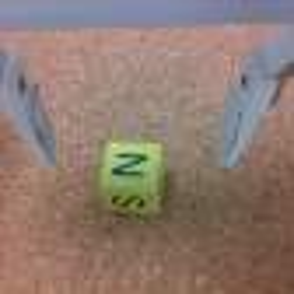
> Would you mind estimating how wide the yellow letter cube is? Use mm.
About 38mm
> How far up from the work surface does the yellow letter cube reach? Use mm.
About 34mm
